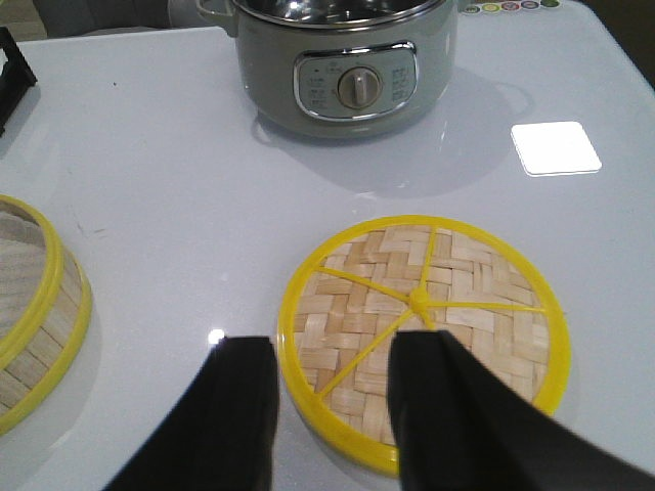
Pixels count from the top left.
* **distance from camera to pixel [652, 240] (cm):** 45.2
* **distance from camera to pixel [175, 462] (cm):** 7.2
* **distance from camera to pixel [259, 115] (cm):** 61.0
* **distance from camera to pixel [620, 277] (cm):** 42.9
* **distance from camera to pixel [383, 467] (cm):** 32.4
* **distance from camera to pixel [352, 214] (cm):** 49.6
